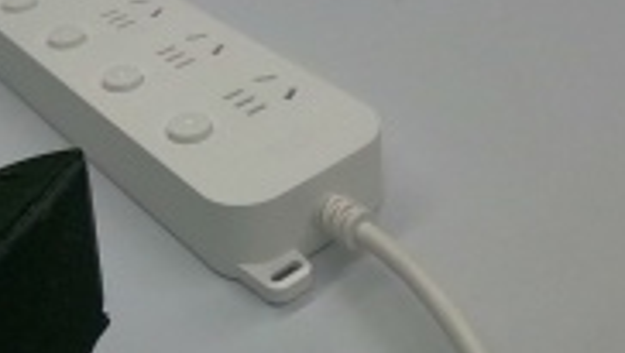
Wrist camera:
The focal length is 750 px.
Estimate the camera's range to the spot at (513, 197). Measure in metres. Format: JSON Answer: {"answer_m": 0.259}
depth from camera for the white power strip at pixel (169, 114)
Measure in metres. Format: JSON Answer: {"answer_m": 0.252}
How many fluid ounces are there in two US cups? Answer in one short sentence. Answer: Two US cups hold 16 US fluid ounces.
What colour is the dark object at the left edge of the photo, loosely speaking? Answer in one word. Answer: Black
Tell me how far it is between the white power strip at pixel (169, 114) and the spot at (262, 262). Measure in metres. Format: JSON Answer: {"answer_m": 0.062}
Are the camera and the spot at (84, 293) more than 0.24 metres apart? Format: JSON Answer: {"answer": false}
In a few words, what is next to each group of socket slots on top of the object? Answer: A round button
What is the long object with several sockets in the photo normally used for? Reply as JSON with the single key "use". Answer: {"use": "supplying electricity to several plugged-in devices"}
